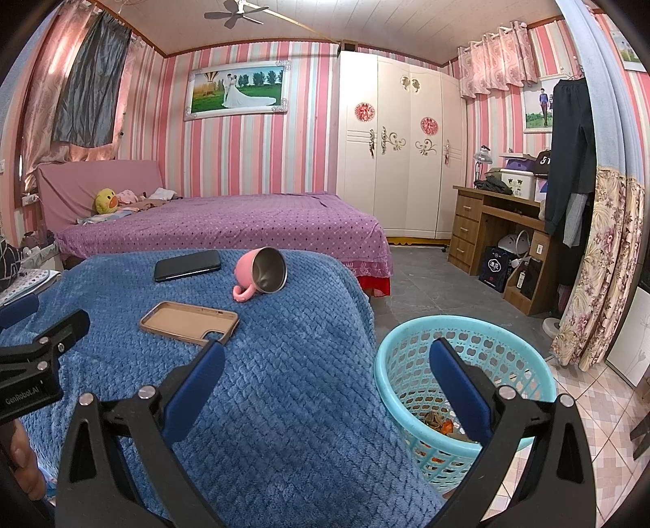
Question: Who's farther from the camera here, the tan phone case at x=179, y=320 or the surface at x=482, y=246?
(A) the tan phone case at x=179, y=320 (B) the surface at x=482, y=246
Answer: B

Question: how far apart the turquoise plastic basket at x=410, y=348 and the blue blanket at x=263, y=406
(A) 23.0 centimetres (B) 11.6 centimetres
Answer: A

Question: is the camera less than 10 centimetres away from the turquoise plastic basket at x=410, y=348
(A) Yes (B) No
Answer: B

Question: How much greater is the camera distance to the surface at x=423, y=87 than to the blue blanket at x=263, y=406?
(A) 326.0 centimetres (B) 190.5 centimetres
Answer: B

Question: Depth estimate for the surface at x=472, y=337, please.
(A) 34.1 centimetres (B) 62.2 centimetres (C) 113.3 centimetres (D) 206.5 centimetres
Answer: A

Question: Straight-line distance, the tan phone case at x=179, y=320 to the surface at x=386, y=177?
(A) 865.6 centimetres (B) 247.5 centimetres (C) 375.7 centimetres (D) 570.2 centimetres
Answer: B

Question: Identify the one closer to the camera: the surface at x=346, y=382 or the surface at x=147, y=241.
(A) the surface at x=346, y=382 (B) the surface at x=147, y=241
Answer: A

